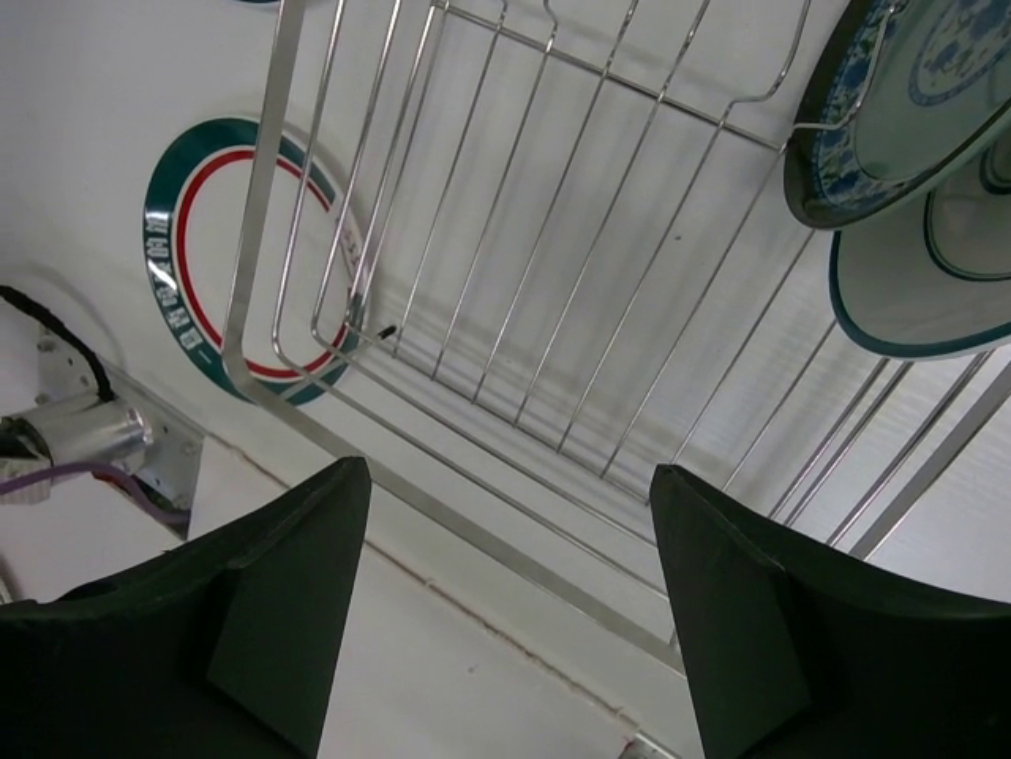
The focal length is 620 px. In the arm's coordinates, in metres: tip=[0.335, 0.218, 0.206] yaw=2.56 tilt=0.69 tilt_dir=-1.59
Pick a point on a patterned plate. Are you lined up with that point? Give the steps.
Patterned plate: pixel (939, 95)
Where the gripper would land if lowered vertically: (669, 323)
Error right in the image ≈ 0.098 m
Error up in the image ≈ 0.098 m
Image right, in the arm's axes = (cos(yaw), sin(yaw)) = (cos(2.56), sin(2.56)) = (-0.836, 0.549)
Image up, in the arm's axes = (-sin(yaw), cos(yaw)) = (-0.549, -0.836)
Move = error right · image right + error up · image up = 0.098 · (-0.836, 0.549) + 0.098 · (-0.549, -0.836) = (-0.136, -0.028) m
New position = tip + move = (0.335, 0.218) + (-0.136, -0.028) = (0.199, 0.190) m
Distance to move = √((-0.136)² + (-0.028)²) = 0.139 m
Lined up (within 0.02 m)? 0.139 ≥ 0.02, so no
